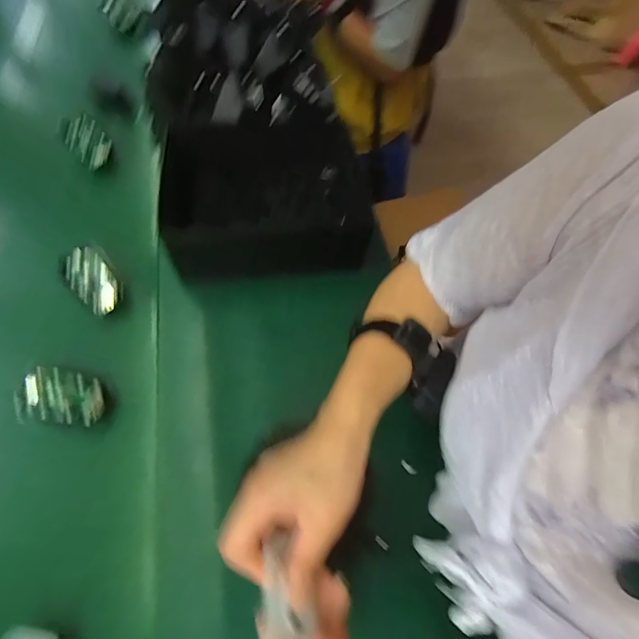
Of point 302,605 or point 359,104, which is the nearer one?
point 302,605

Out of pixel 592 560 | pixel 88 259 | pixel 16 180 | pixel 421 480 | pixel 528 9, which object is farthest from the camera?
pixel 528 9

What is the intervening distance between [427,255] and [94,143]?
0.49m

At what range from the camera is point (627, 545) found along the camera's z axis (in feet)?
0.53

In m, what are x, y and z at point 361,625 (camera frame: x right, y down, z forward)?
(0.035, 0.251, 0.290)

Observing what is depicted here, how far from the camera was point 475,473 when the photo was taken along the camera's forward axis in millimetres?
225

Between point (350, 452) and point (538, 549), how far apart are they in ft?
0.37

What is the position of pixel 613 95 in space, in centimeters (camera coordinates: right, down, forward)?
(132.9, -100.9, 159.9)

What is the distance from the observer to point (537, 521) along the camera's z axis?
7.61 inches

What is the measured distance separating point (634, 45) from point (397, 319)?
2.13m

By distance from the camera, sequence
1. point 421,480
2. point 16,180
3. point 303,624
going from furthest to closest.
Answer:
point 16,180
point 421,480
point 303,624

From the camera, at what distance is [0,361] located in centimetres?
165.4

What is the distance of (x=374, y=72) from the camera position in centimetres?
77.3

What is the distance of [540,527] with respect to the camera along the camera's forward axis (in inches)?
7.53

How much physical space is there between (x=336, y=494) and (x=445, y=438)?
96 mm

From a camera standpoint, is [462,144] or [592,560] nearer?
[592,560]

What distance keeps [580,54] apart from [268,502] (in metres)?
2.65

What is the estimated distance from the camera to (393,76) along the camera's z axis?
776 millimetres

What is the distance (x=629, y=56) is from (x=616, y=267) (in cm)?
223.2

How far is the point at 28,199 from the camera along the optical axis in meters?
1.56

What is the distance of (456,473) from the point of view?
0.25 metres

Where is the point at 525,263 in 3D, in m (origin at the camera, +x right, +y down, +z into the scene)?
(0.130, -0.035, 0.223)
